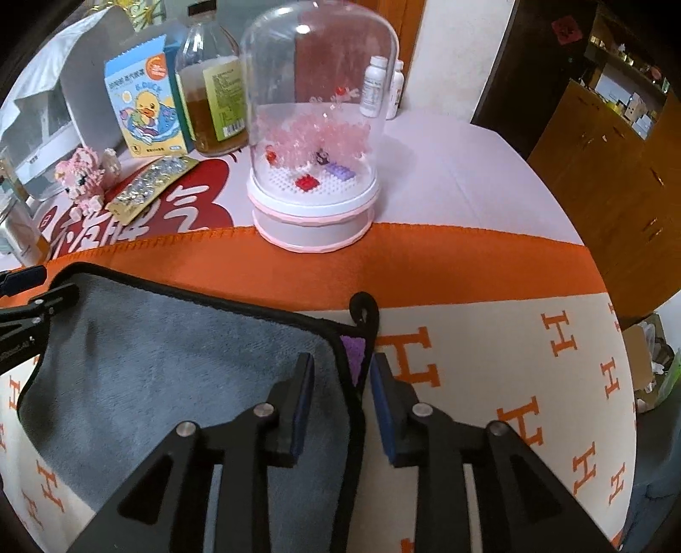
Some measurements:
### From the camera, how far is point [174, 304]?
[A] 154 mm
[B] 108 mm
[A] 154 mm

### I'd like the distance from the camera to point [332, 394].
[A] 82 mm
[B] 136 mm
[B] 136 mm

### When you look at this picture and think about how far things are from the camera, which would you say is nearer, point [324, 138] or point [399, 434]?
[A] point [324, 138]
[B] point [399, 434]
[B] point [399, 434]

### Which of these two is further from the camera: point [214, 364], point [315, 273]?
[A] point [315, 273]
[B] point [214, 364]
[A] point [315, 273]

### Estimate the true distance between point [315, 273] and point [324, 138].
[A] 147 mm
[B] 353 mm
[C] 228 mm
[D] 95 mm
[D] 95 mm

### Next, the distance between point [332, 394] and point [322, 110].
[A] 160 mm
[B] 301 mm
[A] 160 mm

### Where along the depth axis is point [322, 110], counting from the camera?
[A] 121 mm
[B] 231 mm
[A] 121 mm

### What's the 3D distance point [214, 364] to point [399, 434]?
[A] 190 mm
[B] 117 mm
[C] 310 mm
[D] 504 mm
[B] 117 mm

